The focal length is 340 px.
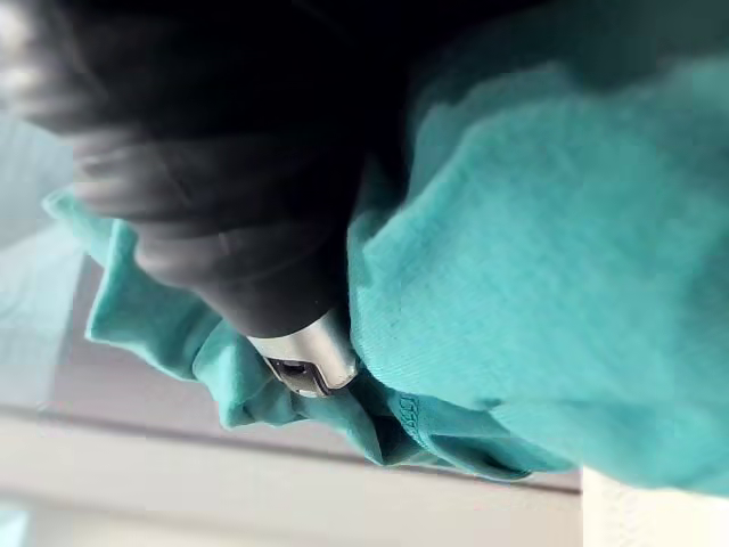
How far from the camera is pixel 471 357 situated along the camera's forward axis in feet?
0.177

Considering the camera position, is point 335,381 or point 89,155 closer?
point 89,155

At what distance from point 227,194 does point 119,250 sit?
0.050 meters

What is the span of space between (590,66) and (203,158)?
51 millimetres

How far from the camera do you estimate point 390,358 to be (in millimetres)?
63

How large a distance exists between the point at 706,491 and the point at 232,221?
100 millimetres

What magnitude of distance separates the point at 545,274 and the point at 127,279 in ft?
0.317

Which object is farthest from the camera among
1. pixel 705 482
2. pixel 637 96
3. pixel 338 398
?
pixel 338 398

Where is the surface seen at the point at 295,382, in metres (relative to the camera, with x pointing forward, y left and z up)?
(0.081, 0.014, -0.022)

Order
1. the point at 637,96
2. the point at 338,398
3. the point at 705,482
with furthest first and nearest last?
the point at 338,398, the point at 705,482, the point at 637,96

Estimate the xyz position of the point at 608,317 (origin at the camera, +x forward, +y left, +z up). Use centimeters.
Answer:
(4.2, -3.1, -0.4)

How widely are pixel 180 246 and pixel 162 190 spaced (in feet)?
0.035

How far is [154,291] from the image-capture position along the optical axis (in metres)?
0.095

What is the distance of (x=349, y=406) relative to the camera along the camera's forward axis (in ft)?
0.332

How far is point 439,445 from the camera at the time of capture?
99mm

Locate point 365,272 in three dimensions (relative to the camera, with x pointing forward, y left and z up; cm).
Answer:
(5.8, -0.2, 0.2)

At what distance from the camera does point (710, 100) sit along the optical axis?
34 mm

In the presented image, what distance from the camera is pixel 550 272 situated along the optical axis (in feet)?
0.142

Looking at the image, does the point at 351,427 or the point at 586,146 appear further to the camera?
the point at 351,427

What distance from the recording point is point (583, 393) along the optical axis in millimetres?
48

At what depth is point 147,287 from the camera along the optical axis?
9.4cm

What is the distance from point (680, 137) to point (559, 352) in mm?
28

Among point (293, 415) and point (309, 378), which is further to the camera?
point (293, 415)
